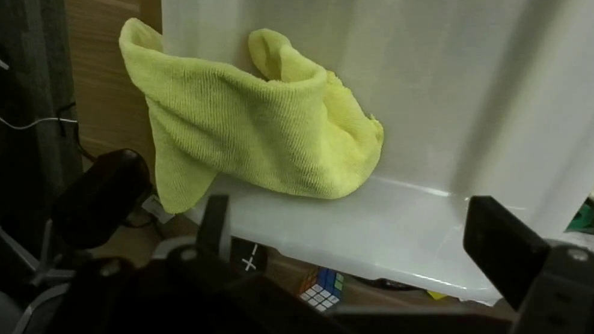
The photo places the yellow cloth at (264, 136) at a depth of 11.3 in.
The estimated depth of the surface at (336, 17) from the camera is 13.3 in.
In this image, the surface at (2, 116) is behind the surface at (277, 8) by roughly 63.9 in.
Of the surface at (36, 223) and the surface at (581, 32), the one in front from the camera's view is the surface at (581, 32).
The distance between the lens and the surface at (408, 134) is 15.0 in.
